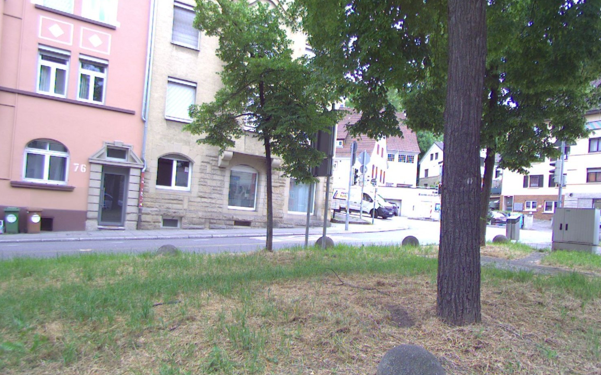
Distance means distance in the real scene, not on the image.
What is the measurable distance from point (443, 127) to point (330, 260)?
2.77m

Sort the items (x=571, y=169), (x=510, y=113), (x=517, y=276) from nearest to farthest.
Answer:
(x=517, y=276) → (x=510, y=113) → (x=571, y=169)

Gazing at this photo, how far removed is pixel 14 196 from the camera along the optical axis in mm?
14165

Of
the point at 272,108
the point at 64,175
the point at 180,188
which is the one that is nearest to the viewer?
the point at 272,108

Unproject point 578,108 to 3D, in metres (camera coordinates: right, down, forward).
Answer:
(7.15, -1.95, 10.71)

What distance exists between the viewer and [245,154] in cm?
1927

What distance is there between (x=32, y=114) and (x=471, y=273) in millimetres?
15640

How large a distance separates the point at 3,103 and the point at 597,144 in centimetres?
4987

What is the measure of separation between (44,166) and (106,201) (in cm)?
255

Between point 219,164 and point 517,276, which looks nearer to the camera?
point 517,276

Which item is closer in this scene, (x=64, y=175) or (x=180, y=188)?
(x=64, y=175)

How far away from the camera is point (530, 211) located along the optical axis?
50.3m

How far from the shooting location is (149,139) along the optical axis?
1684cm

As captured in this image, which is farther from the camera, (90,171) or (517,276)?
(90,171)

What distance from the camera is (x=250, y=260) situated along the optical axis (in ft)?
19.7

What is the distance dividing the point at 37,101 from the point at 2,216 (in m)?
4.27

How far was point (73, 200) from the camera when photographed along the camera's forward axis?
15.2 m

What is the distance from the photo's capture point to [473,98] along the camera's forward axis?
420 cm

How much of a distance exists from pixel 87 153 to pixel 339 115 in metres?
12.9

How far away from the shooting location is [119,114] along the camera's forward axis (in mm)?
16186

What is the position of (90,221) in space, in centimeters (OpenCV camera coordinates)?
(-834, 129, 1541)

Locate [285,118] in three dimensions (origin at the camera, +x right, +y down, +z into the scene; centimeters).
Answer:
(-29, -122, 741)

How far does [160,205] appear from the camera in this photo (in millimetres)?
16999
